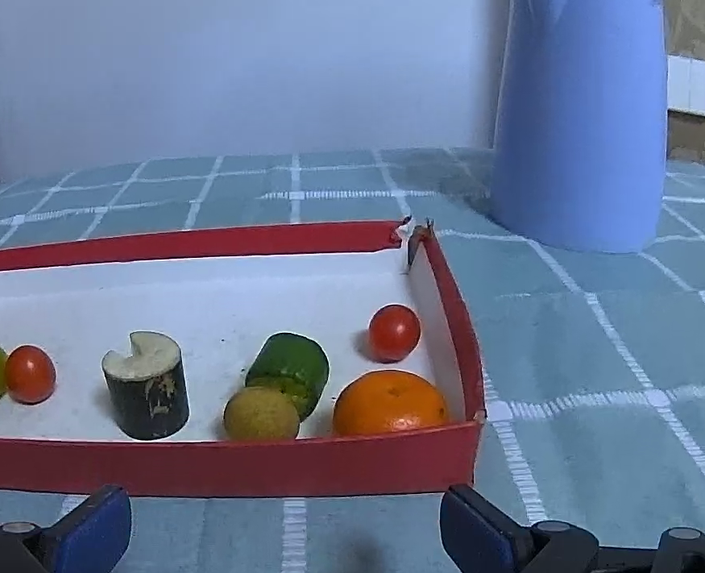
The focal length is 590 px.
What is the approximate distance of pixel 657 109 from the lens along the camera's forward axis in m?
0.407

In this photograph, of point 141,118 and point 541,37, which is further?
point 141,118

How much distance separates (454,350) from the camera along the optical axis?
0.902 feet

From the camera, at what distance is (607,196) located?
422 mm

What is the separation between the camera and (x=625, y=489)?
0.217 metres

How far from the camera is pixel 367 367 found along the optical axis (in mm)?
293

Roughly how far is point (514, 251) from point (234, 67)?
2.758 ft

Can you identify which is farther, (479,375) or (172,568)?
(479,375)

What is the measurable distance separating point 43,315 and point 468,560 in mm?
320

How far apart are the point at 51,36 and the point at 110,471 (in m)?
1.225

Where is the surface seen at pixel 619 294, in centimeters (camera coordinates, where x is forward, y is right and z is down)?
(36.8, 17.5, 0.2)

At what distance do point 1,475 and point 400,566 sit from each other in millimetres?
162

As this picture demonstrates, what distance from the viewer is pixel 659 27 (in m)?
0.385

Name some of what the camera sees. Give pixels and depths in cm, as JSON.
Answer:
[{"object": "tray", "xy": [164, 471], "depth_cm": 20.4}, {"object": "jug", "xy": [578, 104], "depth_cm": 40.5}, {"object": "cloth", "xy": [696, 394], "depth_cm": 27.3}]

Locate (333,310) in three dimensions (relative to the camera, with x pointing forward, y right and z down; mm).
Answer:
(342, -10, 14)

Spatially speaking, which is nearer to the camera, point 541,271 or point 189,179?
point 541,271

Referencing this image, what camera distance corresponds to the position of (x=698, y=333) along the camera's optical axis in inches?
12.85

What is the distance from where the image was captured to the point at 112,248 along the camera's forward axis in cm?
36.6
